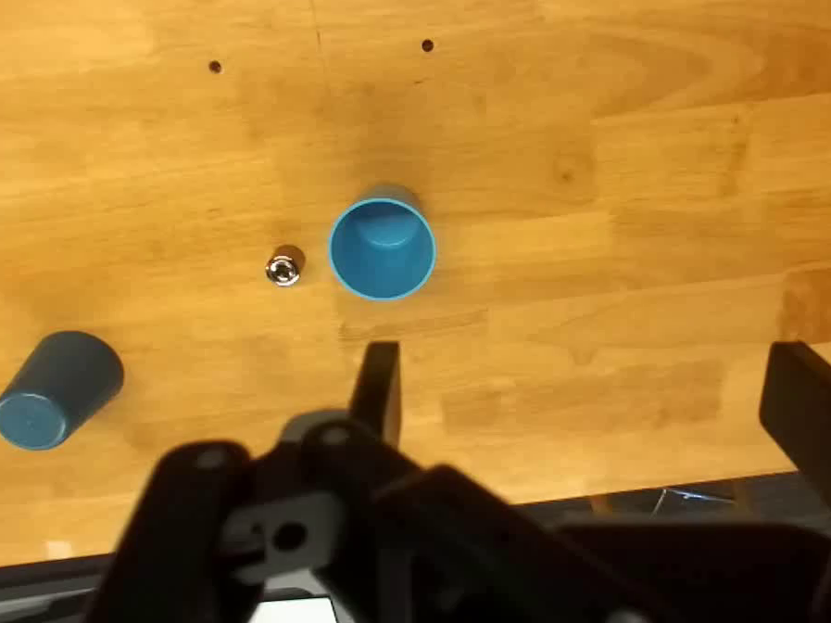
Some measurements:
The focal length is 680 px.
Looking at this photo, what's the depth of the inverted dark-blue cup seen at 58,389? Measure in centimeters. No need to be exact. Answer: Approximately 53 cm.
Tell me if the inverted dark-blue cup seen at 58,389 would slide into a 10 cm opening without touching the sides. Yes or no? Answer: yes
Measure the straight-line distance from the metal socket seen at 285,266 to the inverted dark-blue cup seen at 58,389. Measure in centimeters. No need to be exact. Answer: They're about 20 cm apart.
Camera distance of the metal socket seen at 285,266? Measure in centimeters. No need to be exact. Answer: Looks like 55 cm.
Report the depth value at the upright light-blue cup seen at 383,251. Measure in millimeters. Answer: It's roughly 554 mm from the lens.
